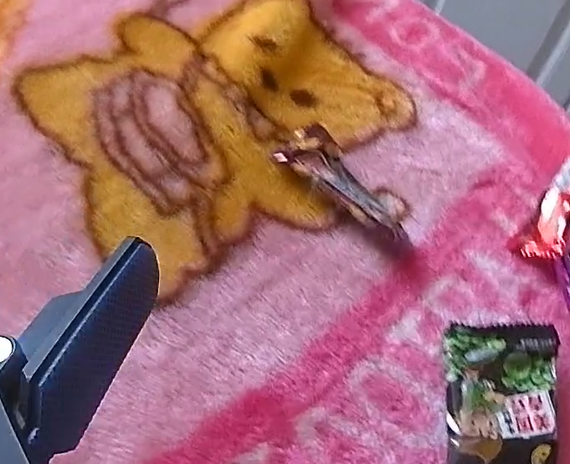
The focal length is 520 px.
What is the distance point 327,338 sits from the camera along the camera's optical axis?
0.693 feet

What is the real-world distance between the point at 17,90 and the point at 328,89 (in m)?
0.18

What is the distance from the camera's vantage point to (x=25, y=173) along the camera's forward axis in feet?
0.74

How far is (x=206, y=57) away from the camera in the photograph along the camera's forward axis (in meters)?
0.29

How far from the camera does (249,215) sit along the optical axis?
23.9cm

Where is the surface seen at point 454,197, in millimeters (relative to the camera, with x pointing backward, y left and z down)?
(-265, -90, -17)

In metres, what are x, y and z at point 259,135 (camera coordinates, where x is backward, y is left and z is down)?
(-0.266, 0.013, -0.050)

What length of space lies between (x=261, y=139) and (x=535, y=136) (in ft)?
0.57

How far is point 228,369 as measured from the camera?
0.20 metres

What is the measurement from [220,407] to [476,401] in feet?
0.32

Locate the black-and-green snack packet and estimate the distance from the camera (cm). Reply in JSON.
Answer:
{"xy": [501, 409], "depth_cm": 18.8}

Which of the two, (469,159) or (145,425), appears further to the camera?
(469,159)

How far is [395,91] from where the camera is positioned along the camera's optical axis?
12.03 inches

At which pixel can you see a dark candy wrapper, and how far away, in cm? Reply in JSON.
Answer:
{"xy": [349, 187], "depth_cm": 24.8}

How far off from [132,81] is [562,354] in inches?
10.44

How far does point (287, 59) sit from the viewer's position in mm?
298

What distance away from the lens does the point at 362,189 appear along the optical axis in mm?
251

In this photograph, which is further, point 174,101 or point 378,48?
point 378,48

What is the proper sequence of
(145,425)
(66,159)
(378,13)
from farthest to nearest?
(378,13), (66,159), (145,425)
